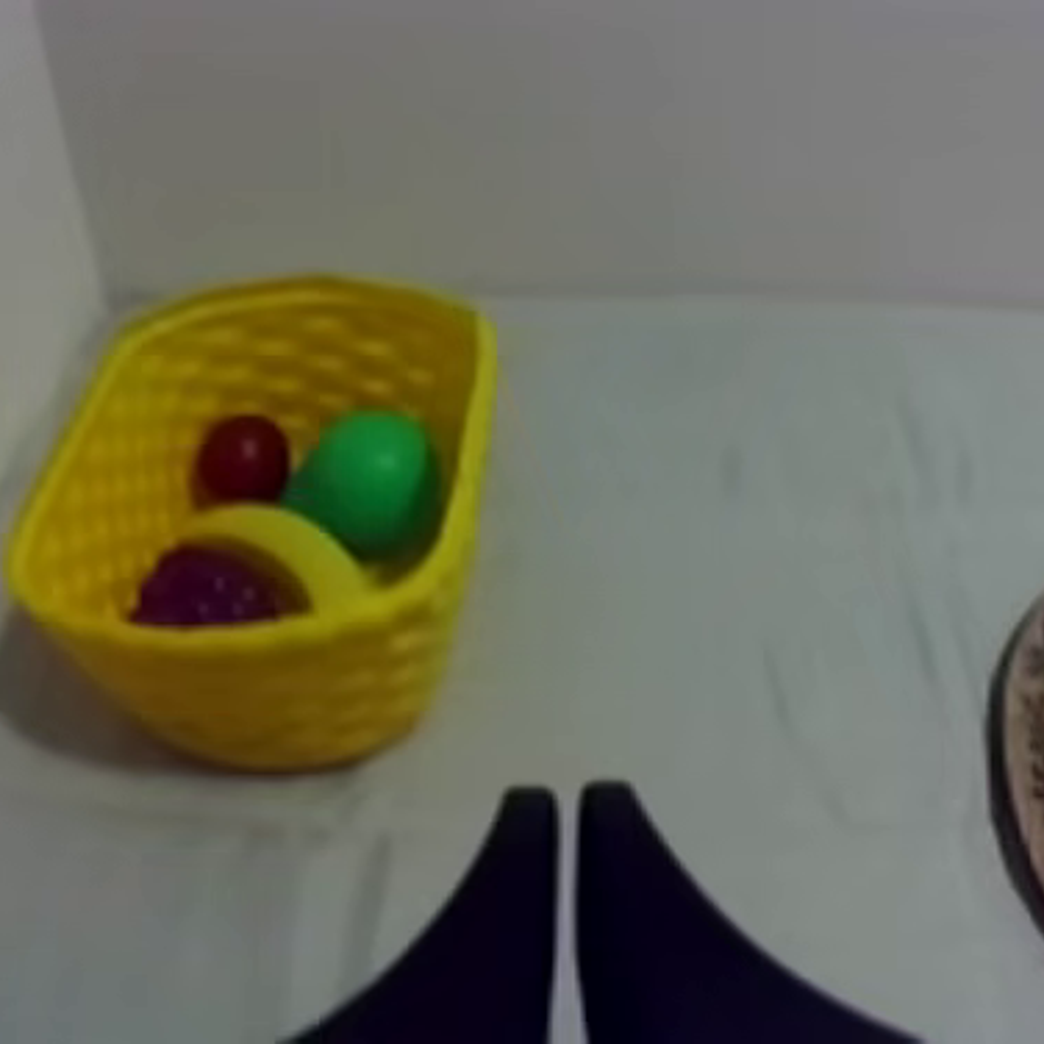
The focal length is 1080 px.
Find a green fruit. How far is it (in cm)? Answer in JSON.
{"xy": [362, 487], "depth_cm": 46.5}
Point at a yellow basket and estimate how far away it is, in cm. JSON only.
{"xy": [292, 695], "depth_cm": 36.7}
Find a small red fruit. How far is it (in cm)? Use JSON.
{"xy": [240, 473], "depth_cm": 50.3}
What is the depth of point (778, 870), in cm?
38.5
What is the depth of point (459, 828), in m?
0.403
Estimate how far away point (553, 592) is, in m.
0.488
